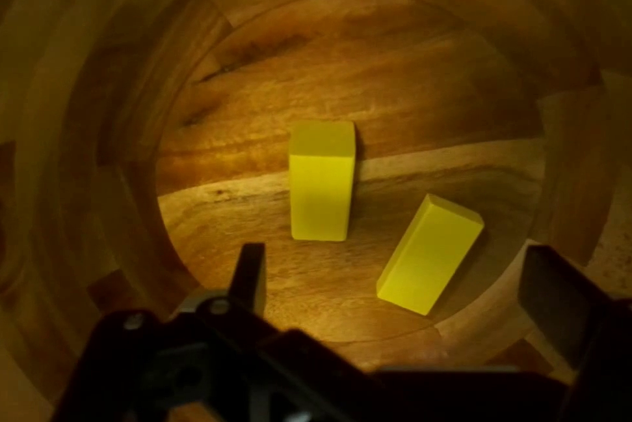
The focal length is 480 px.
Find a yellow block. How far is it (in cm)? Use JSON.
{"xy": [445, 226], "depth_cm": 23.0}
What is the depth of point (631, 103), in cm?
17.9
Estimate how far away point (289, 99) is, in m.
0.219
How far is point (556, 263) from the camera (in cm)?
14.1
